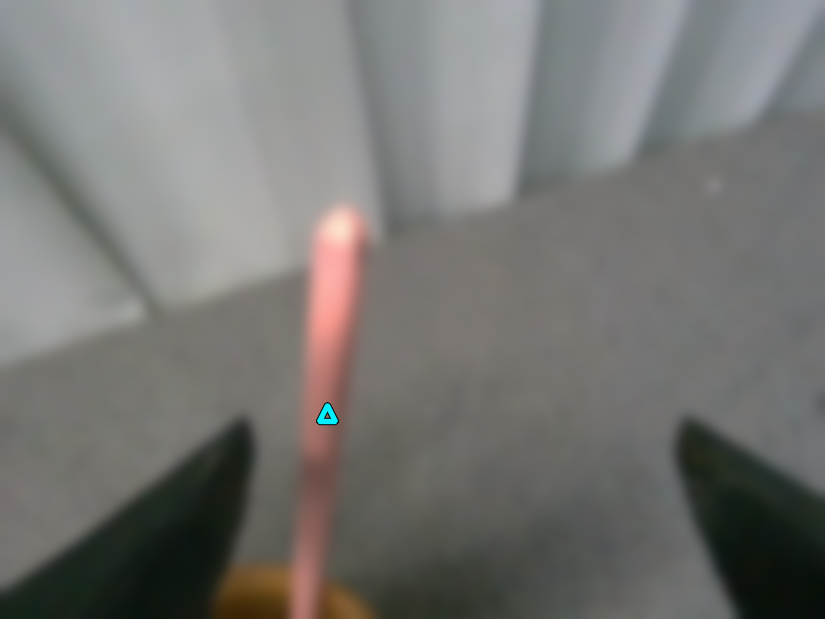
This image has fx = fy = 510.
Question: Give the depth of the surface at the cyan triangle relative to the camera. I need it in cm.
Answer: 9.2 cm

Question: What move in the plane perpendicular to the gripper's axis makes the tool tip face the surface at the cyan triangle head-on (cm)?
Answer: 2.3 cm left, 0.9 cm up

